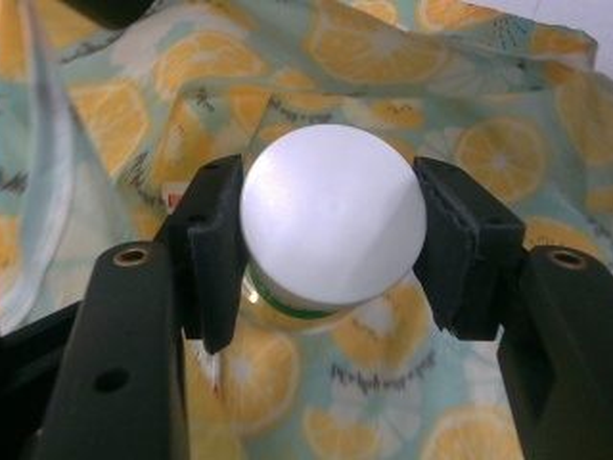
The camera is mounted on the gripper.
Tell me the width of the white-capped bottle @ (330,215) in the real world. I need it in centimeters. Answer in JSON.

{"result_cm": 3.9}

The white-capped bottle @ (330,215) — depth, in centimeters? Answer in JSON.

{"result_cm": 8.3}

